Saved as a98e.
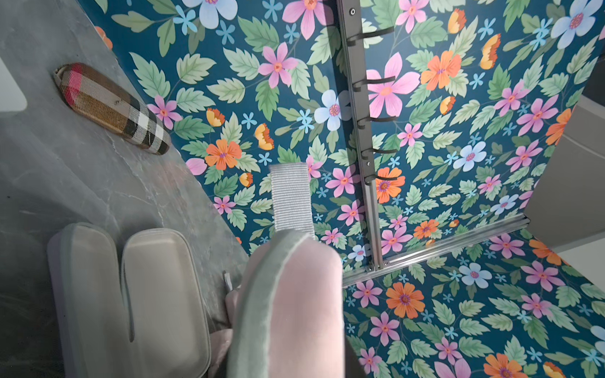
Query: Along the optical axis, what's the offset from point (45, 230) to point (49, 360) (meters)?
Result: -0.027 meters.
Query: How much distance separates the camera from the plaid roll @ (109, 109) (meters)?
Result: 0.288 meters.
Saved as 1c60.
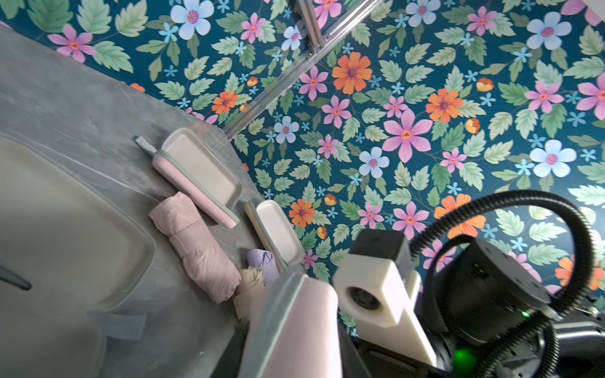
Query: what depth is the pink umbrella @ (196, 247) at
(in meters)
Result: 0.330 meters.
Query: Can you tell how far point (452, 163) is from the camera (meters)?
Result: 0.699 meters.
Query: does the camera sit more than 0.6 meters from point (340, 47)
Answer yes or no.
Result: Yes.
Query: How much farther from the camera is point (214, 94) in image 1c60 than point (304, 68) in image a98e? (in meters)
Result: 0.203 meters.
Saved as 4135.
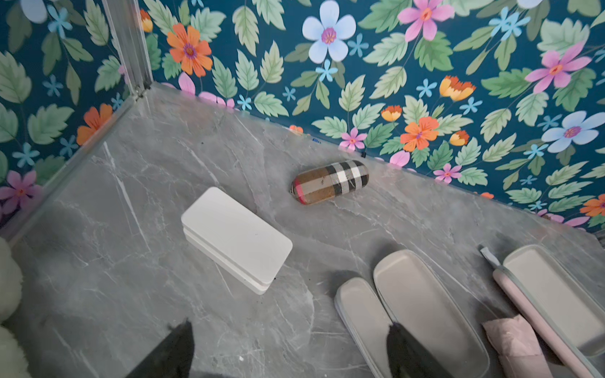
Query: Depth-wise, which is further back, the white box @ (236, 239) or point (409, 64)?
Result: Point (409, 64).
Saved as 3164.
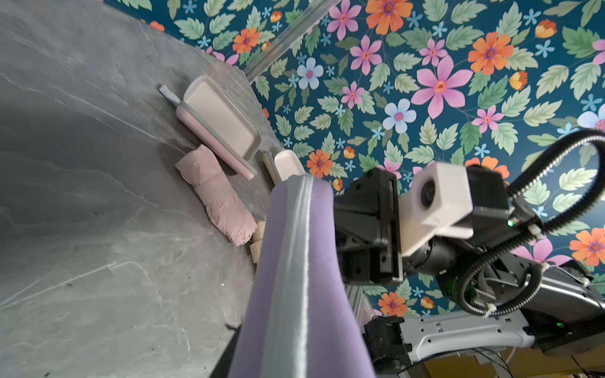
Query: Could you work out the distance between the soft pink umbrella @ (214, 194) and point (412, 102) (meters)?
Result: 0.606 meters.
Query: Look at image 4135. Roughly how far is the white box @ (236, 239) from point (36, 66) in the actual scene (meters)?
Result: 0.360 meters.
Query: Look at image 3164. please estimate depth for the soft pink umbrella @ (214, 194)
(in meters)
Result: 0.367 meters.
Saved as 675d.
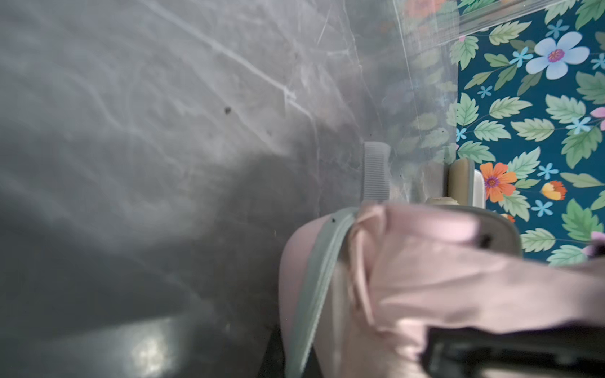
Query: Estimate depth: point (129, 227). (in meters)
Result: 0.068 meters.
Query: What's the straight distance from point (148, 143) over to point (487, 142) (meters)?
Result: 0.744 meters.
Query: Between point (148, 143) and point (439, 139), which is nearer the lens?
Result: Point (148, 143).
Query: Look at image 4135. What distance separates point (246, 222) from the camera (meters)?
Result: 0.323 meters.
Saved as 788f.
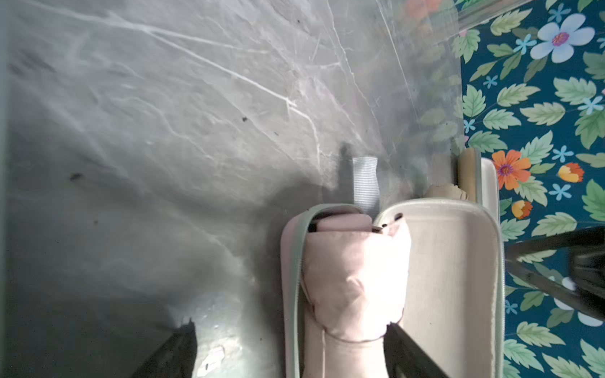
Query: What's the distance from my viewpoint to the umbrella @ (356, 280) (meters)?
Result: 0.113 meters.
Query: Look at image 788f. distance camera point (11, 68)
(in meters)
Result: 0.070 meters.
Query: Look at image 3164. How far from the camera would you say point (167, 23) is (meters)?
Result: 0.516 meters.
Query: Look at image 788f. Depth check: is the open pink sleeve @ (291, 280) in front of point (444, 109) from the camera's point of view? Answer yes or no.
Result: Yes.
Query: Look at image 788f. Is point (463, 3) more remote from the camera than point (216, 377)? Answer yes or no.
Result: Yes.
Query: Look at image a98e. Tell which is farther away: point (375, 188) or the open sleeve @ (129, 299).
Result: Point (375, 188).
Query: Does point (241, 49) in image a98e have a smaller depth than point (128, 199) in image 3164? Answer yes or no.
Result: No.
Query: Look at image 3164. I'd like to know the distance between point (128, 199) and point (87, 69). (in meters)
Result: 0.180 meters.
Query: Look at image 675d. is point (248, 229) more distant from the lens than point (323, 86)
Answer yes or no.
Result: No.
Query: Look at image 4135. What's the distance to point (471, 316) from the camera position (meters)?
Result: 0.410 meters.
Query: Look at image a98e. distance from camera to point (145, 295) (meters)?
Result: 0.286 meters.
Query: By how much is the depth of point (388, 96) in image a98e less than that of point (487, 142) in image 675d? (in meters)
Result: 0.085 meters.
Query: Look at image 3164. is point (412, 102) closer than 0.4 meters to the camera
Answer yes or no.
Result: No.
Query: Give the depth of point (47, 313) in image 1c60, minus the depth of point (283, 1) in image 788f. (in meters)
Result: 0.029 meters.
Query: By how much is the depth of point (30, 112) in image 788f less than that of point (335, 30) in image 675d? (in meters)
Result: 0.089 meters.
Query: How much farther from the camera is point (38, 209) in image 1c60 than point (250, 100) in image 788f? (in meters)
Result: 0.093 meters.
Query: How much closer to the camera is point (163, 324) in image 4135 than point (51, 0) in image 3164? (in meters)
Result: 0.045 meters.
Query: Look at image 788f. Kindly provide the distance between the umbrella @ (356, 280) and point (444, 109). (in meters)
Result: 0.459 meters.
